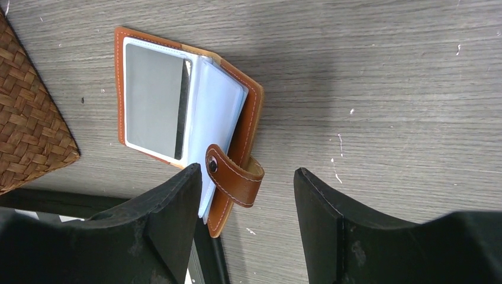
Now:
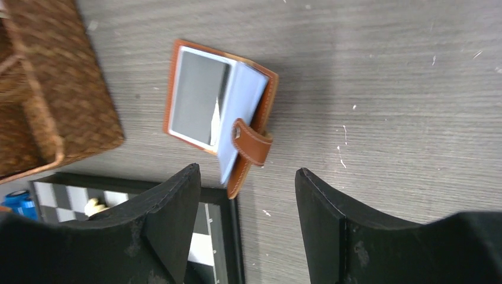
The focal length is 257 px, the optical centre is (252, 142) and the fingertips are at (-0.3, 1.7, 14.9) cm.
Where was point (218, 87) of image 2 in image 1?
[178, 88]
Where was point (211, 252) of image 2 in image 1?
[190, 282]
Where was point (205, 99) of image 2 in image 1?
[164, 105]
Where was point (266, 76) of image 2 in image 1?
[243, 86]
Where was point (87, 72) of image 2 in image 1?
[15, 76]
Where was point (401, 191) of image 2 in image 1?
[407, 209]
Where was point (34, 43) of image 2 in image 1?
out of view
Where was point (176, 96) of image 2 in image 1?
[128, 101]
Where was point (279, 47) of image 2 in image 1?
[252, 34]
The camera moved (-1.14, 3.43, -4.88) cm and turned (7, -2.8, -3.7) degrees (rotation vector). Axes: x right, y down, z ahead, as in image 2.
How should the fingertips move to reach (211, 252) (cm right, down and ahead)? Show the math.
In image 1: (190, 282)
Lens distortion: small
With the camera's turn undone = (190, 282) rotated by (-7, 2.8, 3.7) degrees = (188, 319)
Shift in y = 319 − 252 = 67 px
Pixels from centre = 319 − 142 = 177 px
Depth = (focal length × move down − pixels from centre × move ahead) / shift = (257 × 3.43 − 177 × (-4.88)) / 67 = (881.51 − (-863.76)) / 67 = 1745.27 / 67 = 26.0 cm
Right of the camera = (x − centre x) × depth / focal length = (211 − 252) × 26.0 / 257 = -4.1 cm
Down from the camera = (y − centre y) × depth / focal length = (252 − 142) × 26.0 / 257 = 11.1 cm
Offset = (right, down, depth) − fingertips = (-4.1, 11.1, 26.0) − (-0.3, 1.7, 14.9) = (-3.8, 9.4, 11.1) cm
Between the fingers? no
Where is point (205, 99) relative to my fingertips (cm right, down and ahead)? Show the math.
In image 1: (164, 105)
Lens distortion: small
With the camera's turn undone = (164, 105) rotated by (-7, 2.8, 3.7) degrees = (180, 132)
Shift in y = 132 − 99 = 33 px
Pixels from centre = 132 − 142 = -10 px
Depth = (focal length × move down − pixels from centre × move ahead) / shift = (257 × 3.43 − (-10) × (-4.88)) / 33 = (881.51 − 48.8) / 33 = 832.71 / 33 = 25.2 cm
Right of the camera = (x − centre x) × depth / focal length = (205 − 252) × 25.2 / 257 = -4.6 cm
Down from the camera = (y − centre y) × depth / focal length = (99 − 142) × 25.2 / 257 = -4.2 cm
Offset = (right, down, depth) − fingertips = (-4.6, -4.2, 25.2) − (-0.3, 1.7, 14.9) = (-4.3, -5.9, 10.3) cm
Between the fingers? no
